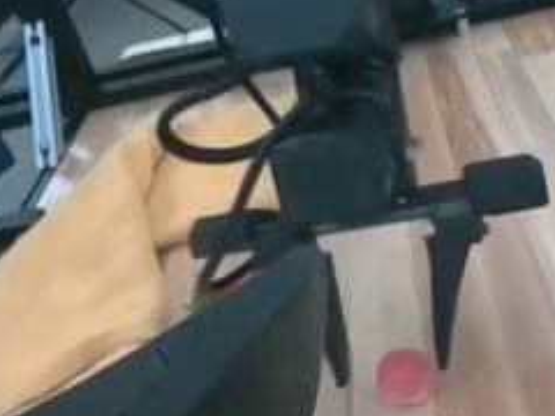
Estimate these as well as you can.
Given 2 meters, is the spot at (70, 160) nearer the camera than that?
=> Yes.
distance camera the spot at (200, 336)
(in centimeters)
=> Around 8.0 centimeters.
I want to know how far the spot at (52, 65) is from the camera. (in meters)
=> Around 0.809 meters.
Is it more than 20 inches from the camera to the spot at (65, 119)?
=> Yes.
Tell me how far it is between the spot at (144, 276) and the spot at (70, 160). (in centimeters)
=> Around 27.3 centimeters.
